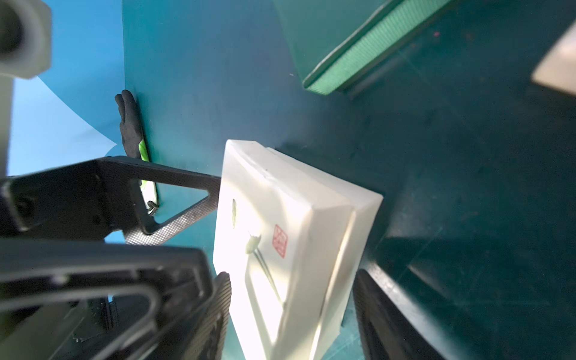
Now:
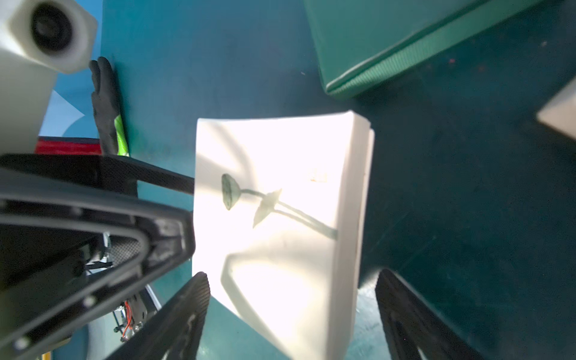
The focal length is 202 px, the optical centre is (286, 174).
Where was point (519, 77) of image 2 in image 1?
[514, 37]
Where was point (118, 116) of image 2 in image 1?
[141, 141]
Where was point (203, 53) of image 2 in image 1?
[203, 72]
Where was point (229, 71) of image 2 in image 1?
[226, 85]
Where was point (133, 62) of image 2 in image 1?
[150, 91]
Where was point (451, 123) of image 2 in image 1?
[444, 101]
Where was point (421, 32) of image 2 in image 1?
[385, 11]
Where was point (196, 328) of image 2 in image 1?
on the gripper
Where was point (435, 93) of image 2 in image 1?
[422, 72]
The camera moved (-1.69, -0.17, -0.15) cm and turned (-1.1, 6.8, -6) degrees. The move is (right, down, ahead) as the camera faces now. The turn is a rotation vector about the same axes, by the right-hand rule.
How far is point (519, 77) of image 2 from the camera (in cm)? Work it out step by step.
Match in image 1: (514, 37)
Lens distortion: small, but non-square pixels can throw off triangulation
Estimated depth ≈ 7.6 cm
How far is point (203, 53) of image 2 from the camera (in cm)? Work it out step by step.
Match in image 1: (203, 72)
Lens distortion: small, but non-square pixels can throw off triangulation
Estimated depth ≈ 19.8 cm
